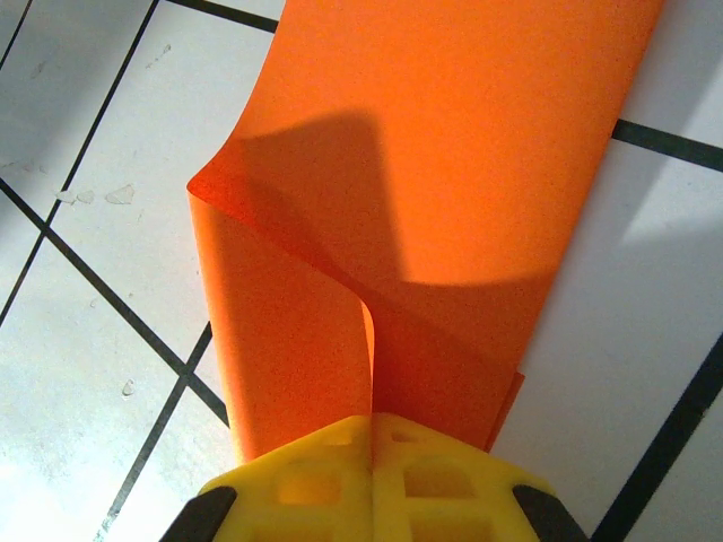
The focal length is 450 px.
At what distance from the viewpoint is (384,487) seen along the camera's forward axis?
2.51 inches

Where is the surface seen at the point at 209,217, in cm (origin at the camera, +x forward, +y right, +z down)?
(12.1, -4.1, -1.6)

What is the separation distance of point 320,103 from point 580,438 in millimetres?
96

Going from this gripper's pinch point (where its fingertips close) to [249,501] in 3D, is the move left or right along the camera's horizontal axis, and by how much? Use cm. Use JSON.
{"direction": "left", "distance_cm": 1.8}

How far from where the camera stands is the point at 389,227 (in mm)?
100

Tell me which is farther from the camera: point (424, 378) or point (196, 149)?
point (196, 149)

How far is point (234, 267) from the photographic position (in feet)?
0.38

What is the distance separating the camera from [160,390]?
0.423 ft

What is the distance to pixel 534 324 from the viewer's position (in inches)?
3.35

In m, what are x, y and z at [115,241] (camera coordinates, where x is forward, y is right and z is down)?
(0.151, -0.084, -0.012)

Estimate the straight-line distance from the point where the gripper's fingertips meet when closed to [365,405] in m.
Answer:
0.007

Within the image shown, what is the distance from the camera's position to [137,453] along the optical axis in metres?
0.13

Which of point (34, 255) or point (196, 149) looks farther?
point (34, 255)

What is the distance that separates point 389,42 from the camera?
108 mm

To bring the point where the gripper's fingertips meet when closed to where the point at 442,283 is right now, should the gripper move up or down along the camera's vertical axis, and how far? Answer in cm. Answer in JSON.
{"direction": "up", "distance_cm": 3.3}

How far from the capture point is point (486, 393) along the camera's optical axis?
8.6cm

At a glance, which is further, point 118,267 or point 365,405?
point 118,267

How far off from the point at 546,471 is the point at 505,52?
8.4 cm

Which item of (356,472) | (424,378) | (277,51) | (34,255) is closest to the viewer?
(356,472)

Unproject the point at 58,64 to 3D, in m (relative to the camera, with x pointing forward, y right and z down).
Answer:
(0.191, -0.131, -0.091)

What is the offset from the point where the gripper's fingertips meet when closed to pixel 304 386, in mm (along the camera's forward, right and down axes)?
(8, -15, -9)

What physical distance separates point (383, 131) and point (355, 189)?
15 millimetres

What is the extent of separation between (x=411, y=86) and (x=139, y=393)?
115 mm

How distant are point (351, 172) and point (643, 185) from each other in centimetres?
6.0

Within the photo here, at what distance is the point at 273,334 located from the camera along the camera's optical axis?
10.7 cm

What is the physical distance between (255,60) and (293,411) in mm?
103

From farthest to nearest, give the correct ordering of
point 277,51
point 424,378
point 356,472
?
point 277,51
point 424,378
point 356,472
